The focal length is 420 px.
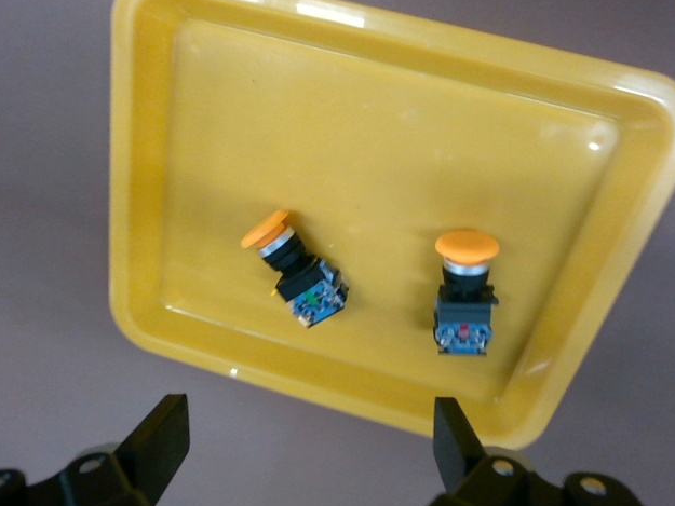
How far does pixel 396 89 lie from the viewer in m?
0.256

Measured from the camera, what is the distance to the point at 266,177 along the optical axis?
0.292 m

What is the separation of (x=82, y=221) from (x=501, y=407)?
35.7 centimetres

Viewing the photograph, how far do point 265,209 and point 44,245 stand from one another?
0.198m

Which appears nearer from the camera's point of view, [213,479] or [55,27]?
[55,27]

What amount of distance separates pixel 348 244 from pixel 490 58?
0.145 meters

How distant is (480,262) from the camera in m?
0.255

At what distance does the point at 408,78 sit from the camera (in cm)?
25.3

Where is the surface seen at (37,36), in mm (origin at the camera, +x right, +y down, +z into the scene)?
(-205, -148, 286)

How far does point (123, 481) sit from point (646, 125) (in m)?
0.285

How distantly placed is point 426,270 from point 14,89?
1.063 ft

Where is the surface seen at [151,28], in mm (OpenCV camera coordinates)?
(-114, -138, 255)

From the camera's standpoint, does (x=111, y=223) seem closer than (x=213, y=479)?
Yes

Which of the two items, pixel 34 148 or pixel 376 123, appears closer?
pixel 376 123

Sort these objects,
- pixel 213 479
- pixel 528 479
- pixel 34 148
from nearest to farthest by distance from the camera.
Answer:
pixel 528 479, pixel 34 148, pixel 213 479

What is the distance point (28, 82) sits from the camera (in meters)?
0.299

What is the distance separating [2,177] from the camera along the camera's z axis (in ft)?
1.088

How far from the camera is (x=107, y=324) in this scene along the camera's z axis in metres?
0.364

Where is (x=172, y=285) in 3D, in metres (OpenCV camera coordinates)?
(-0.133, 0.026, 0.338)

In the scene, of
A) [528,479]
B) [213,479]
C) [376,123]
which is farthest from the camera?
[213,479]

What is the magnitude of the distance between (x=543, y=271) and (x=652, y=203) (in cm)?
7.4

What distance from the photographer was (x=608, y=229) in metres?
0.247

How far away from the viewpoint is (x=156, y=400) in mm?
387
